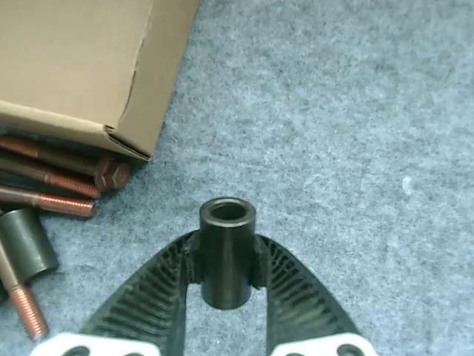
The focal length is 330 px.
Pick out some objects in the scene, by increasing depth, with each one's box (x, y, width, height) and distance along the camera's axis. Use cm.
- copper threaded bolt: [0, 136, 130, 55], 16.4 cm
- copper threaded bolt: [0, 238, 48, 102], 16.8 cm
- copper threaded bolt: [0, 185, 96, 32], 17.2 cm
- copper threaded bolt: [0, 151, 101, 48], 17.4 cm

